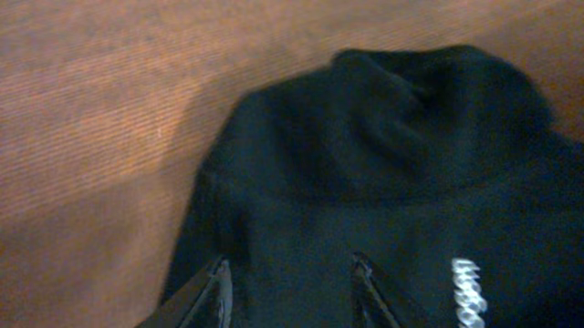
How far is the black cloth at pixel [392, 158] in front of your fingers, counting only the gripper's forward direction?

approx. 6.2 cm

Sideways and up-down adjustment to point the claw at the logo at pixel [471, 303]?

8.5 cm to the right / 4.8 cm down

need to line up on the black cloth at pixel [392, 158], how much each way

5.0 cm to the right / 1.1 cm up

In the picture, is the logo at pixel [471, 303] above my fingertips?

no

